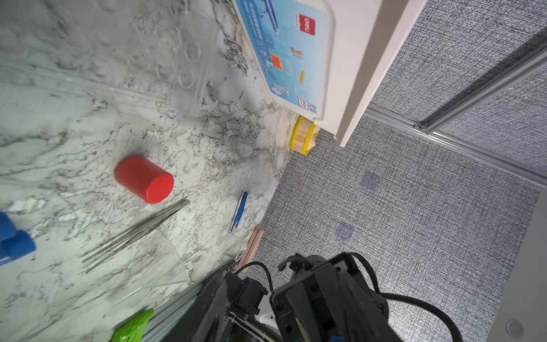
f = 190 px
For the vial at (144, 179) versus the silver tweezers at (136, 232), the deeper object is the silver tweezers.
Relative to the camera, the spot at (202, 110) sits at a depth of 9.0 inches.
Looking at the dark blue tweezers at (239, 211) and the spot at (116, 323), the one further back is the dark blue tweezers at (239, 211).
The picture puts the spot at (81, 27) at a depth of 4.4 inches.
